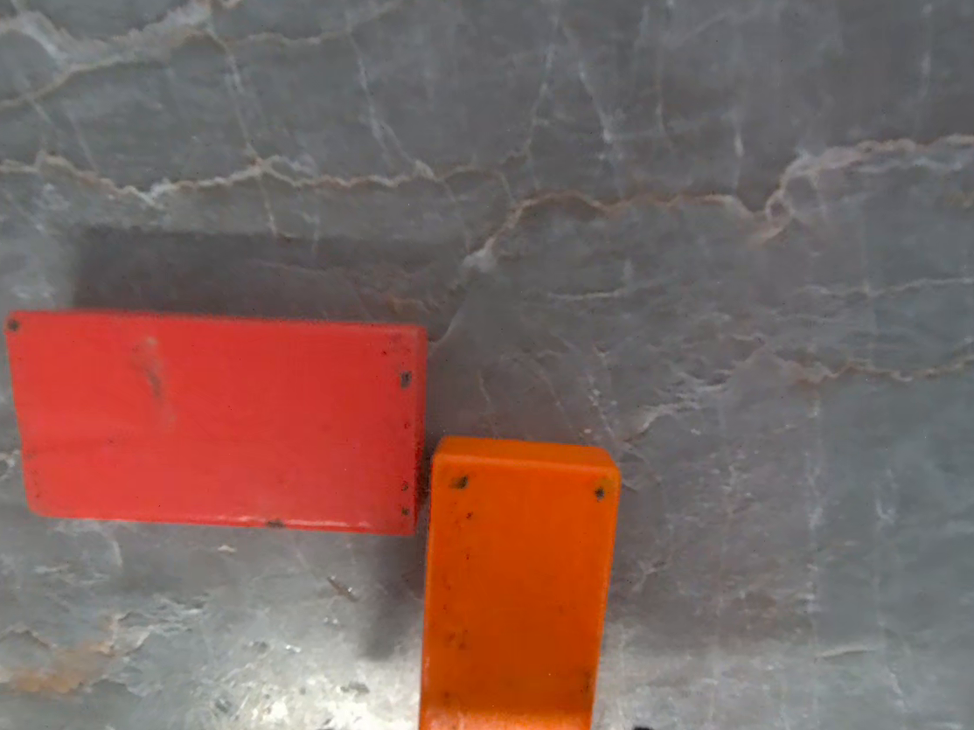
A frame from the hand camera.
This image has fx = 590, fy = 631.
### width of the red block? No need to be exact.
Around 29 mm.

### Please report the distance between the lens and the red block. No need to be exact.
Around 90 mm.

### how big is the red block lengthwise
No need to be exact.
Around 61 mm.

